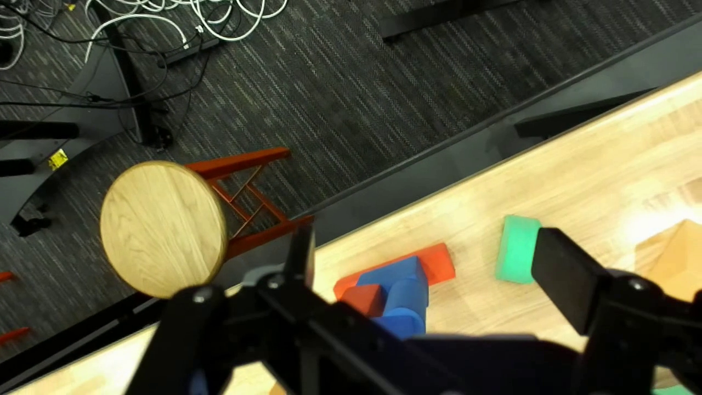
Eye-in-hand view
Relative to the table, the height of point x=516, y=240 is 1.5 inches.
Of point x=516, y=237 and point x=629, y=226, point x=629, y=226 is lower.
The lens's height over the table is 20.4 inches.
